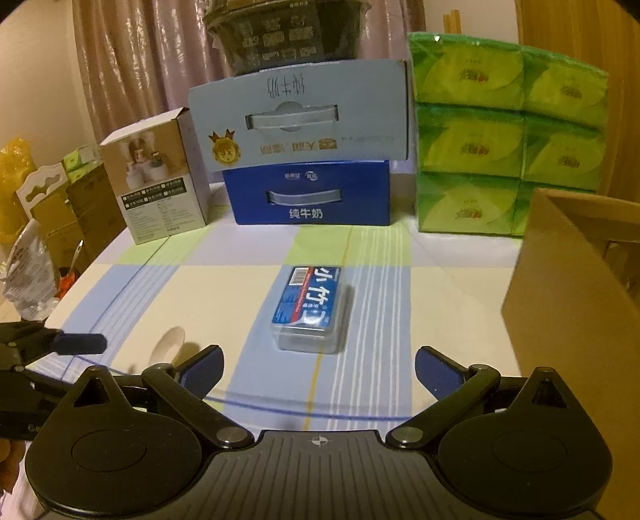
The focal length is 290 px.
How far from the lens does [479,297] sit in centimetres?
26.7

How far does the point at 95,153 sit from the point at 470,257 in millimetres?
1437

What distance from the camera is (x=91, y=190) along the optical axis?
857mm

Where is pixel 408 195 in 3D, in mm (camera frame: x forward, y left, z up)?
(443, -140, 128)

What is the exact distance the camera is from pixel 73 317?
1.017 ft

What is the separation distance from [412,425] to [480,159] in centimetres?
32.4

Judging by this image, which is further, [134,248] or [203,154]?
[134,248]

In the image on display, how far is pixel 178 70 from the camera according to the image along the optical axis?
3.454ft

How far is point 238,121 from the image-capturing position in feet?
1.069

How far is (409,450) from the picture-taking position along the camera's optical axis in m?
0.053

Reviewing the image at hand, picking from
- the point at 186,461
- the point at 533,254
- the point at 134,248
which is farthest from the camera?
the point at 134,248

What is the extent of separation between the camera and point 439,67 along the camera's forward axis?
236 millimetres

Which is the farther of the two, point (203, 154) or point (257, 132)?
point (203, 154)

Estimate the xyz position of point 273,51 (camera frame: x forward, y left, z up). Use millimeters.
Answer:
(274, 53, 263)

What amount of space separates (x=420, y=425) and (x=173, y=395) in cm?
6.4

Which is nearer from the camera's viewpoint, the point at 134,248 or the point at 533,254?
the point at 533,254

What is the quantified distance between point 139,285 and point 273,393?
0.252m

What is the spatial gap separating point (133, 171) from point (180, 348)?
11.18 inches

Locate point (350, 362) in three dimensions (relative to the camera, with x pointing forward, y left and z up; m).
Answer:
(0.234, -0.025, -0.068)

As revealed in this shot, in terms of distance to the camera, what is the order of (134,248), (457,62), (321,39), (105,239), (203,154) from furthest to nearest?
(105,239)
(134,248)
(203,154)
(321,39)
(457,62)

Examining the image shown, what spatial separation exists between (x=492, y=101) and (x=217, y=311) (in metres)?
0.371

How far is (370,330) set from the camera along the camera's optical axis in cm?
25.7

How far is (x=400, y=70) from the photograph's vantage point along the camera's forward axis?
256 mm
